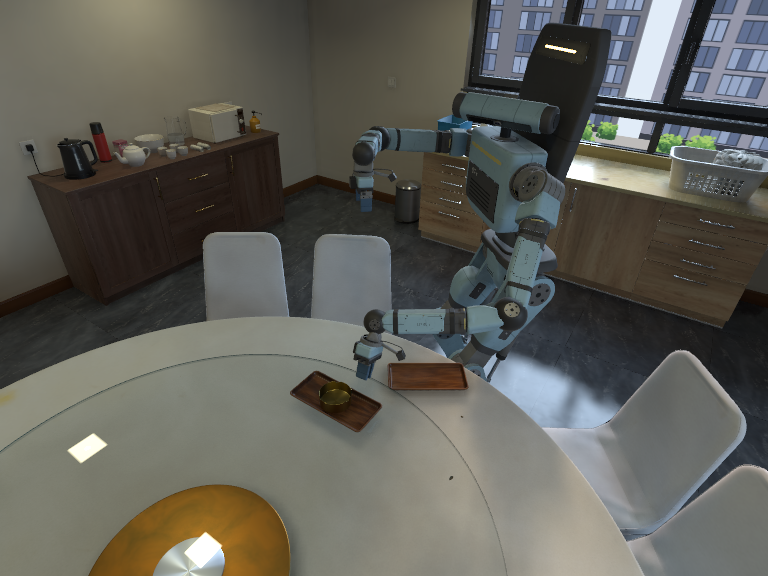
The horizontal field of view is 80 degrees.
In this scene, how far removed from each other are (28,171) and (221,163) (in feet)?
4.055

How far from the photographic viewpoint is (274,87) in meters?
4.444

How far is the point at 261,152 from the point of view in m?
3.965

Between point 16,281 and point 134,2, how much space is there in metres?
2.081

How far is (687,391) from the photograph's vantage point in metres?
1.489

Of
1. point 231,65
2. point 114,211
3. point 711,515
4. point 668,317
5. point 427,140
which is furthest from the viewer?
point 231,65

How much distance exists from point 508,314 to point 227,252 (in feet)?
4.748

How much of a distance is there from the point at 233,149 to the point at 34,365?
2.040 m

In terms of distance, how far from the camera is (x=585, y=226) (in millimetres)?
3335

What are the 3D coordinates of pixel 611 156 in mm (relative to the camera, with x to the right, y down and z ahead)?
(1752, -1013, 3546)

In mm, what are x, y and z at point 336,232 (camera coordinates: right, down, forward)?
(-446, -521, 4321)

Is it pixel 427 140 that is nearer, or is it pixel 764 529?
pixel 764 529

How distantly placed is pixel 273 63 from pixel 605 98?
2.933 metres

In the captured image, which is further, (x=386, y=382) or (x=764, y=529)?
(x=386, y=382)

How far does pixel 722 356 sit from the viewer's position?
2.938 metres

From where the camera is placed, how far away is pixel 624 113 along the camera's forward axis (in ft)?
11.371

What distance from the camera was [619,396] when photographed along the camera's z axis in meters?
2.621

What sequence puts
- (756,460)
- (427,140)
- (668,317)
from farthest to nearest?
(668,317)
(756,460)
(427,140)

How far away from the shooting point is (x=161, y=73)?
3498 mm

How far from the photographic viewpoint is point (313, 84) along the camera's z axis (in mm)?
4832

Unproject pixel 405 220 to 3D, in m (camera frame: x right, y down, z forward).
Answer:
(0.210, -0.660, 4.500)

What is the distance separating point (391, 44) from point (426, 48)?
362 millimetres

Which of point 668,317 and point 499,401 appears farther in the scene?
point 668,317
